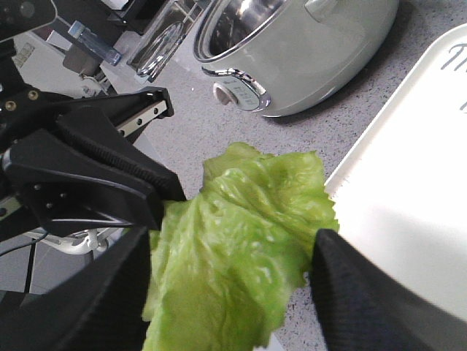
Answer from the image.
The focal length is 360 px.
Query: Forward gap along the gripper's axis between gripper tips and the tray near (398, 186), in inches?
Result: The approach-axis offset between the TCP and the tray near (398, 186) is 7.2 inches.
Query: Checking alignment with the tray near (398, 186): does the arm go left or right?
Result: To grasp the tray near (398, 186), the jaws have to slide right.
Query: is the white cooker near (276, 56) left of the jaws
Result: No
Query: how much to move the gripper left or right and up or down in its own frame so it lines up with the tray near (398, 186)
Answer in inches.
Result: The sideways and vertical offset from the gripper's axis to the tray near (398, 186) is 5.7 inches right and 2.4 inches down.
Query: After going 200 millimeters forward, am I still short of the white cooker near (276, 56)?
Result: Yes
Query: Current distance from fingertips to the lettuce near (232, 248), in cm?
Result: Right now, the lettuce near (232, 248) is 0.5 centimeters from the gripper tips.
